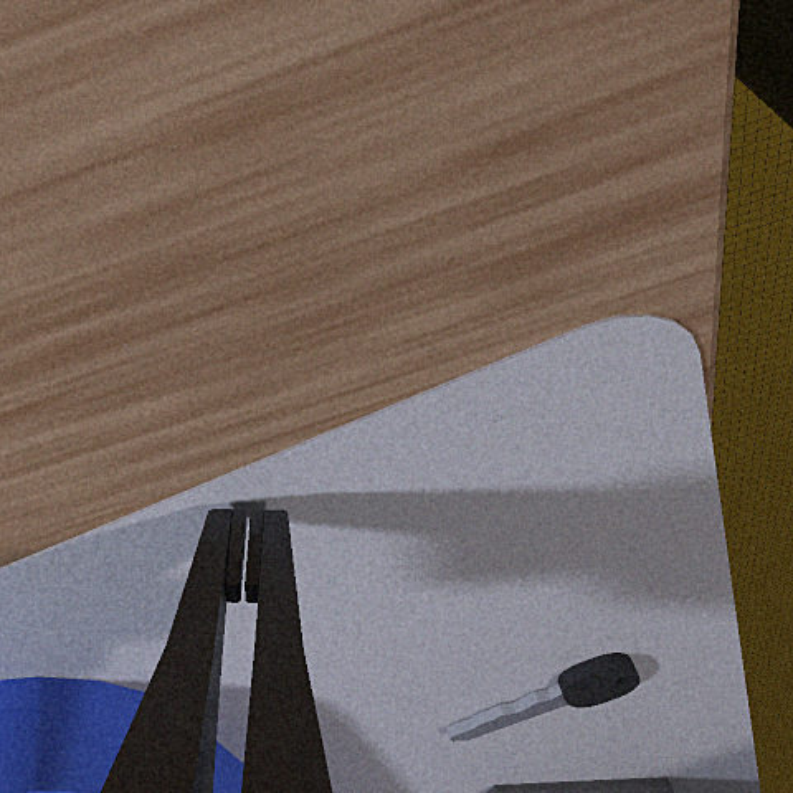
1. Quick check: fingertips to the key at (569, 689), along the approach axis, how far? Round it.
2 centimetres along the approach axis.
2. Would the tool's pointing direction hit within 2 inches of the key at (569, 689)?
No
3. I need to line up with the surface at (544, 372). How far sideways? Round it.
5 centimetres to the right to line up with the surface at (544, 372).
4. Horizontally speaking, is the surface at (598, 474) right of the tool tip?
Yes
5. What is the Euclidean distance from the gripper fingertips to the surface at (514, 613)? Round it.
7 centimetres from the fingertips.
